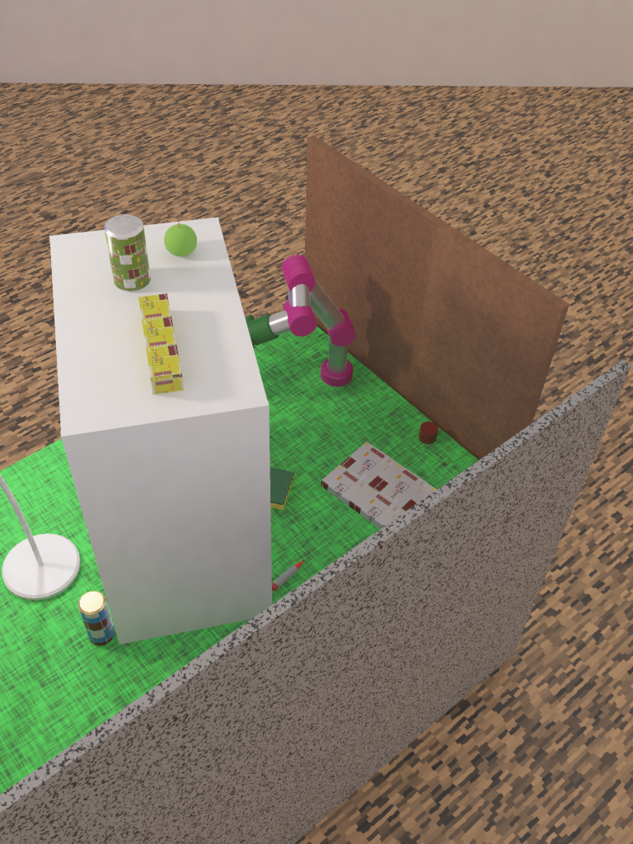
Find the distance between the book at <376, 485> and the camera.
The book at <376, 485> has a depth from the camera of 2.10 metres.
Compute the norm of the vector from the cylinder at <428, 433> to the book at <376, 485>.
The distance of the cylinder at <428, 433> from the book at <376, 485> is about 0.21 metres.
Now find how far the marker at <286, 575> is from the box at <161, 344>.
A straight line from the box at <161, 344> to the marker at <286, 575> would be 0.70 metres long.
Estimate the depth separation of the cylinder at <428, 433> relative to the box at <161, 344>.
The cylinder at <428, 433> is farther from the camera than the box at <161, 344> by 0.77 metres.
